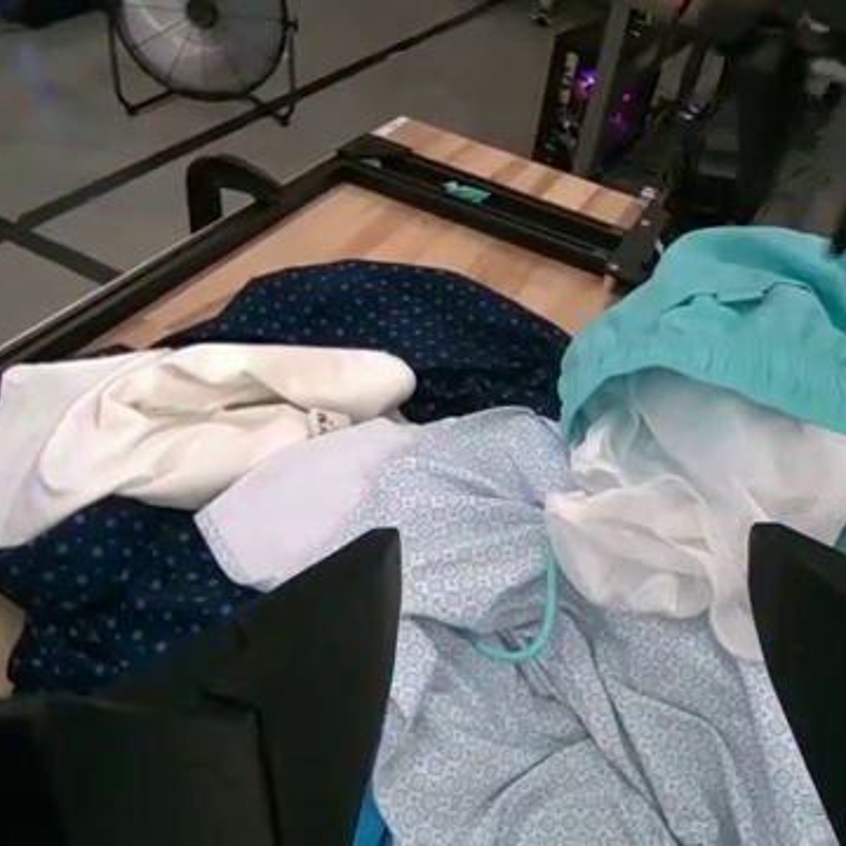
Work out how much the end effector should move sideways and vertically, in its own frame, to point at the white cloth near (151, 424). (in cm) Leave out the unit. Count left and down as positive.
(22.0, 9.0)

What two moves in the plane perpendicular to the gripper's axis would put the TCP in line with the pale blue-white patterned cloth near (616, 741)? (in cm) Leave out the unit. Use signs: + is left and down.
(-4.0, 22.0)

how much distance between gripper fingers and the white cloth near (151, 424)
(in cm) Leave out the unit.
39.4

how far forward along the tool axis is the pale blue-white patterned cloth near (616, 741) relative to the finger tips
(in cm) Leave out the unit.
20.7

